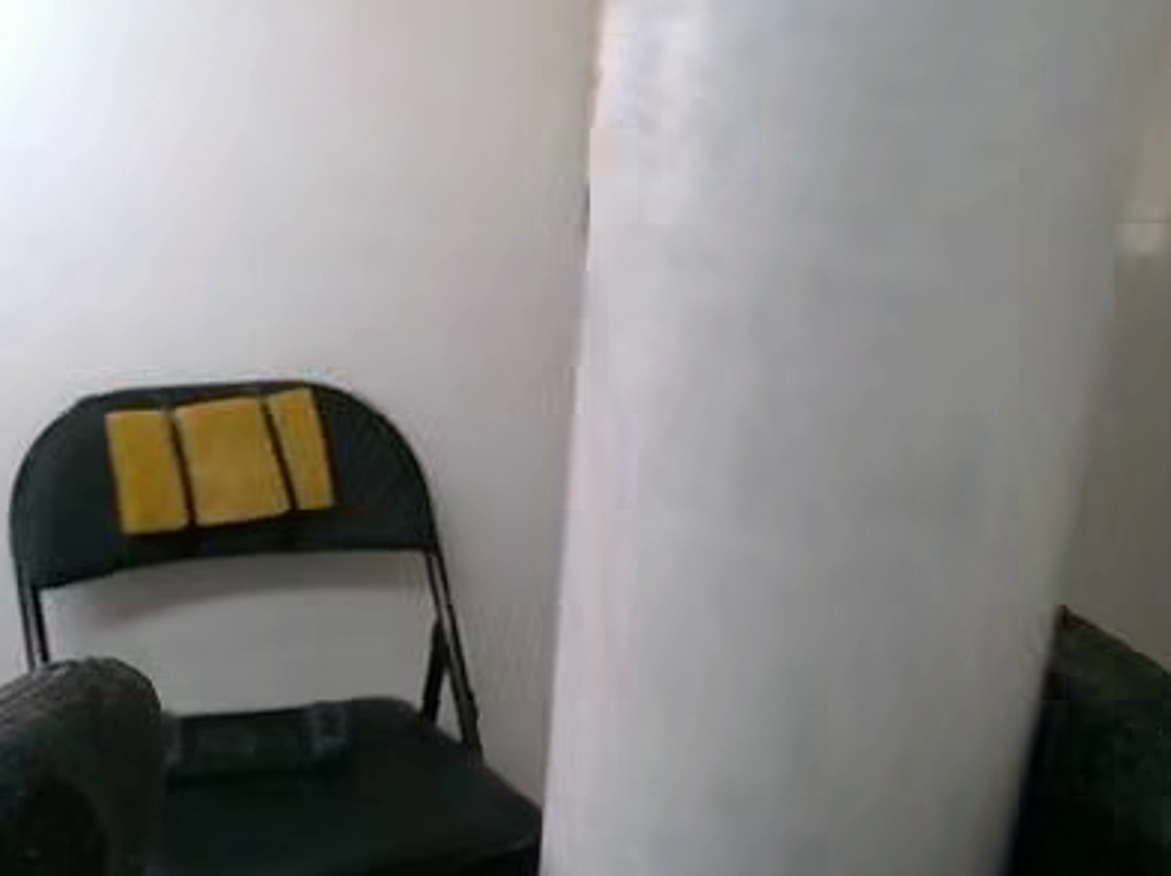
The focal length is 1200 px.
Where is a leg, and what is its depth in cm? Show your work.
Pixel: (835, 558)
Edge pixels: (563, 529), (1058, 575)
Span in the image = √((1058 - 563)² + (575 - 529)²) = 497 px
Real span ≈ 3.1 cm
Distance from the camera = focal length · real span / span in the image = 1200 · 3.1 / 497 = 7.5 cm
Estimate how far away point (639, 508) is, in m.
0.075
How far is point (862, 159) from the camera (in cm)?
6.5
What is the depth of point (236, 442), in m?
1.119
